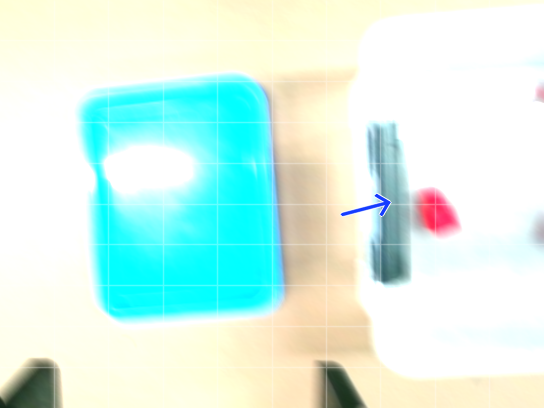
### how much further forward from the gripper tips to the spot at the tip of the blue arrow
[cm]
Approximately 31.8 centimetres.

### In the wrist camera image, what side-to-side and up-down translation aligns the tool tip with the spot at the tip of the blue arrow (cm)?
Right by 19.6 centimetres, then up by 5.7 centimetres.

